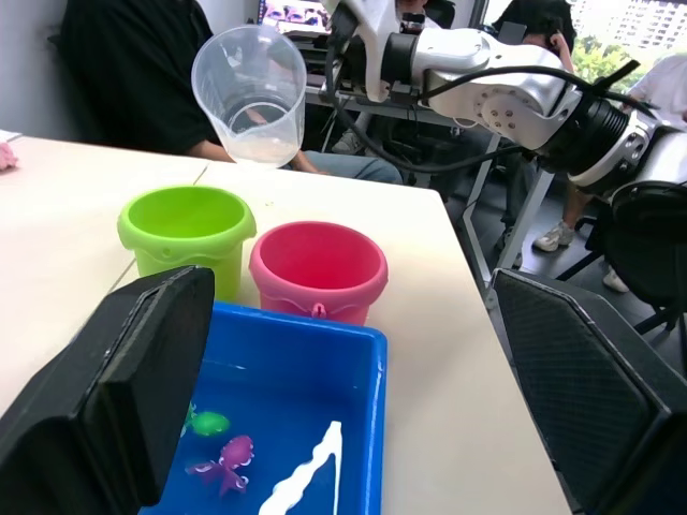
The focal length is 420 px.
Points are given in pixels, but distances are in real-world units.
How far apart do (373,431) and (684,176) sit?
266mm

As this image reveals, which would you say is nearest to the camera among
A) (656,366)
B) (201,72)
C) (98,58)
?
(656,366)

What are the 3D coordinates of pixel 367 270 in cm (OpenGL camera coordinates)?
(2.1, -1.0, -35.5)

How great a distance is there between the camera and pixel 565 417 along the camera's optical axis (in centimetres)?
7.2

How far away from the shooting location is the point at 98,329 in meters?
0.064

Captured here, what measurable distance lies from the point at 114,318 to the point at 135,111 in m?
0.960

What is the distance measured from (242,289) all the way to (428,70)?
0.845 feet

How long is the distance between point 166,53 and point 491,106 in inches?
33.13

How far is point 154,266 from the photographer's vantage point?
33.3 centimetres

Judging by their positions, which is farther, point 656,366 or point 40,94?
point 40,94

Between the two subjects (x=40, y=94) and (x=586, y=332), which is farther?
(x=40, y=94)

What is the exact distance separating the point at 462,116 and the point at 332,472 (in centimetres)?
26.3

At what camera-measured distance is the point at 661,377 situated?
5.9 cm

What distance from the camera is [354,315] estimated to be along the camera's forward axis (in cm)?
31.1

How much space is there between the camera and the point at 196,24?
97.8 centimetres

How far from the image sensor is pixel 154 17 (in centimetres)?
85.9

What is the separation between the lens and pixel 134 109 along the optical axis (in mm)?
878

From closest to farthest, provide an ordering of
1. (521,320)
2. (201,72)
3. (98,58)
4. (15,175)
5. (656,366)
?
(656,366)
(521,320)
(201,72)
(15,175)
(98,58)

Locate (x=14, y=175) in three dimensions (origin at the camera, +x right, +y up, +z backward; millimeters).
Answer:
(-449, 115, -569)

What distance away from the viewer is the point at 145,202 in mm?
369

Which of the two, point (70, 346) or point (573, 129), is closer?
point (70, 346)

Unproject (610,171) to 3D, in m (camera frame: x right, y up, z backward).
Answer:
(0.193, 0.063, -0.300)

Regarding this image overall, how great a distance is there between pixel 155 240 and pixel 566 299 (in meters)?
0.307
